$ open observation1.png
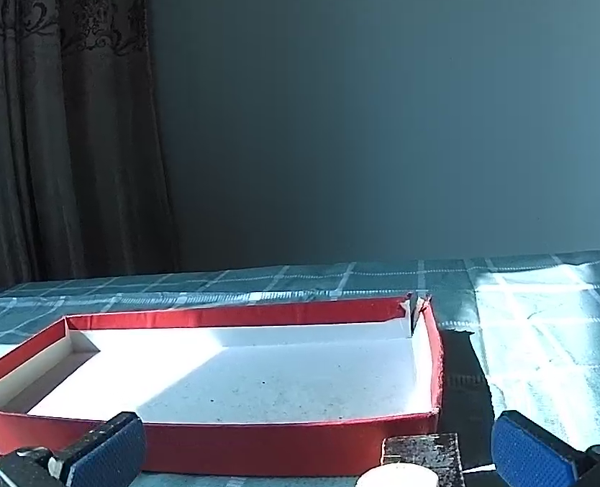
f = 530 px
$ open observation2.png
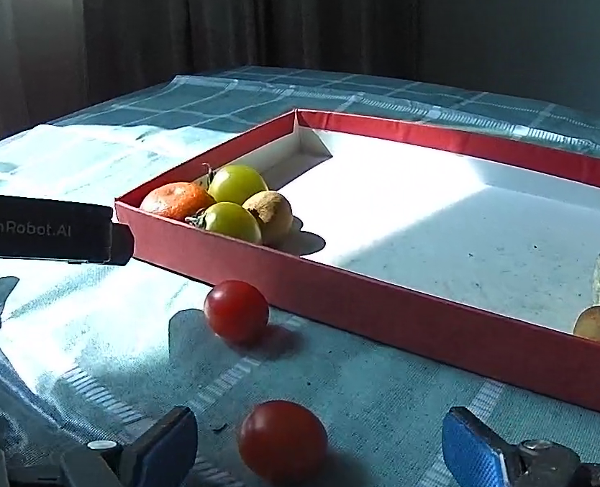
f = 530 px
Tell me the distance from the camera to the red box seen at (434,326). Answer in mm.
197
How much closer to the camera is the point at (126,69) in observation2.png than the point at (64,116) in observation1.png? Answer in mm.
170
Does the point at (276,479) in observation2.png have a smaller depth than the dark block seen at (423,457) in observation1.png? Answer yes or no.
Yes.
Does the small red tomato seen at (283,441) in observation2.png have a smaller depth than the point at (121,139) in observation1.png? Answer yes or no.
Yes.
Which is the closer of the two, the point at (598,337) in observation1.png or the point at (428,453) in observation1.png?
point at (428,453) in observation1.png
